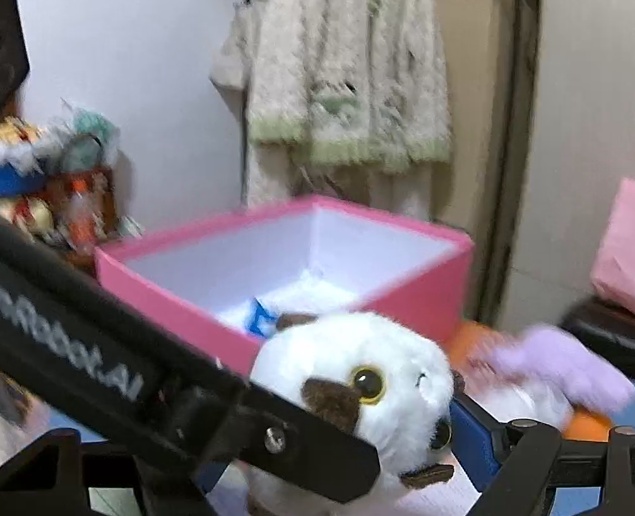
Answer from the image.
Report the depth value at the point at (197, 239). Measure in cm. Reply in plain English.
The point at (197, 239) sits 43 centimeters from the camera.
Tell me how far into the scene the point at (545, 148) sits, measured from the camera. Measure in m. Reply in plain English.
Measured from the camera, the point at (545, 148) is 1.00 meters away.
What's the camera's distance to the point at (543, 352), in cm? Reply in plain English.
From the viewpoint of this photo, the point at (543, 352) is 31 centimeters away.
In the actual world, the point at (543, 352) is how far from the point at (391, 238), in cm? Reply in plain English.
The point at (543, 352) and the point at (391, 238) are 23 centimeters apart.
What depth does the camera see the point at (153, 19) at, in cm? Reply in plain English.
The depth of the point at (153, 19) is 129 centimeters.
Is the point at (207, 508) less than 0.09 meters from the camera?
Yes
